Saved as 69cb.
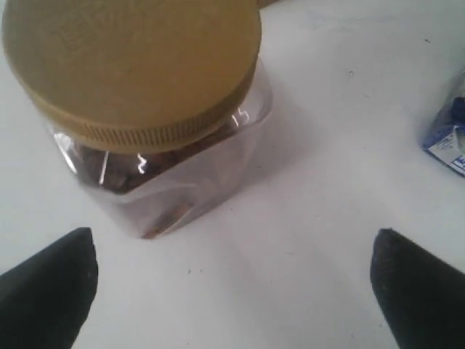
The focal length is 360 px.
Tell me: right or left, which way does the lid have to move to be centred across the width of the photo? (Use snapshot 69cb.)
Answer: Right
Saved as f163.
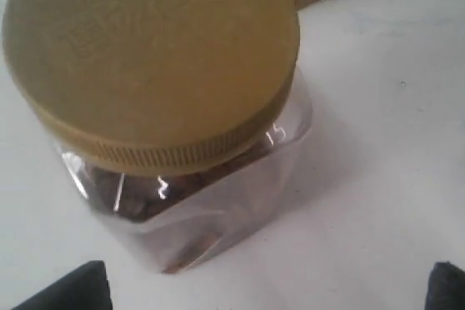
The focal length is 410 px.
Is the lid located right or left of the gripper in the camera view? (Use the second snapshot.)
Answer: Left
